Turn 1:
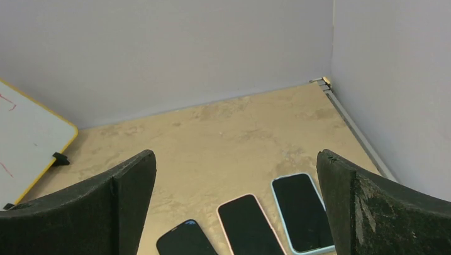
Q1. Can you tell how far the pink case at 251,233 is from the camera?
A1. 0.430 m

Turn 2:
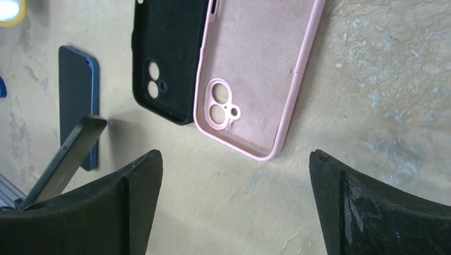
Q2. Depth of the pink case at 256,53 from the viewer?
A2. 0.186 m

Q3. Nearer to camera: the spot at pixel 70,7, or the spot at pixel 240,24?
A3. the spot at pixel 240,24

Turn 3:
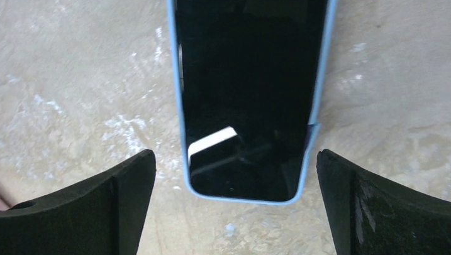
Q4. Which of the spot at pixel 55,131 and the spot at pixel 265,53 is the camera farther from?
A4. the spot at pixel 55,131

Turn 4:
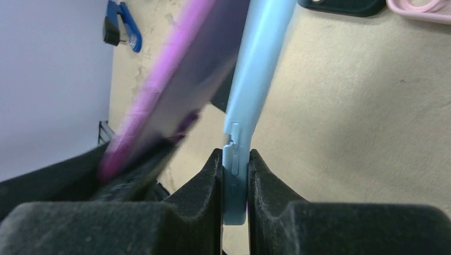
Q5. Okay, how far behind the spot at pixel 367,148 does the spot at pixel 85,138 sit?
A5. 0.531 m

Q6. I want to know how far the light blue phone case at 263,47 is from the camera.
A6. 0.094 m

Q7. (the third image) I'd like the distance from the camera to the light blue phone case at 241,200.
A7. 0.178 m

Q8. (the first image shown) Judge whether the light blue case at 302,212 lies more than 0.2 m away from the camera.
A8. yes

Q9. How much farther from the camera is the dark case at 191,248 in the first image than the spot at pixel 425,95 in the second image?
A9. 0.298 m

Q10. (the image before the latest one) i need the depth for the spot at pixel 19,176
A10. 0.218 m

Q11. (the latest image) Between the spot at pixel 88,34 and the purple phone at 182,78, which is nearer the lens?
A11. the purple phone at 182,78

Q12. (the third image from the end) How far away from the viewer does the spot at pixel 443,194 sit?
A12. 0.140 m

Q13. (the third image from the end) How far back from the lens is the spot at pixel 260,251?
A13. 0.227 m

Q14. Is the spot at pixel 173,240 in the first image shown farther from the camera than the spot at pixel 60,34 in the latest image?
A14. no

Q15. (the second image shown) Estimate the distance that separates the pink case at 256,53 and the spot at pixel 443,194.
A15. 0.137 m

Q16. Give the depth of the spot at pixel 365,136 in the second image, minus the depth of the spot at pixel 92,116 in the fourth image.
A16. -0.550 m

